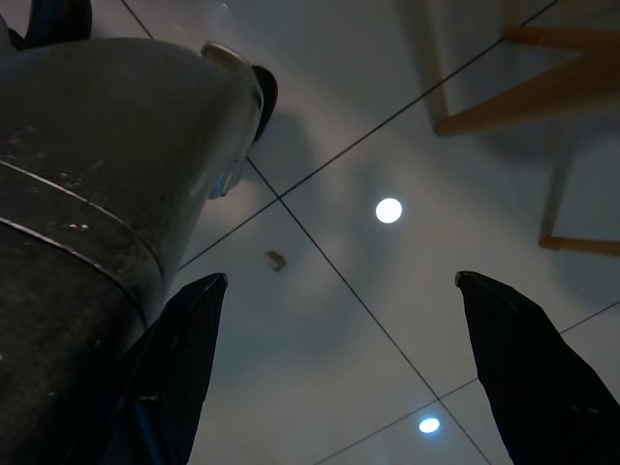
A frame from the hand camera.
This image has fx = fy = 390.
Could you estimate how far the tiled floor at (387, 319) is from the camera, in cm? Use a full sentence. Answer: From the viewpoint of this photo, the tiled floor at (387, 319) is 72.3cm away.
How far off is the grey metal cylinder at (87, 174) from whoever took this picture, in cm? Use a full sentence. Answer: From where the picture was taken, the grey metal cylinder at (87, 174) is about 9.1cm away.
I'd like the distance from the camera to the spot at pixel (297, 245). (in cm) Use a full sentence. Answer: Relative to the camera, the spot at pixel (297, 245) sits at a depth of 65.3cm.
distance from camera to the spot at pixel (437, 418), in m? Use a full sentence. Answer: The estimated depth of the spot at pixel (437, 418) from the camera is 0.816m.
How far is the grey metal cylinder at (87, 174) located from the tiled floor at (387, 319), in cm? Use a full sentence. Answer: The Euclidean distance from the grey metal cylinder at (87, 174) to the tiled floor at (387, 319) measures 68.6cm.
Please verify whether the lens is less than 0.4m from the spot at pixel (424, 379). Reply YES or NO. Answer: NO
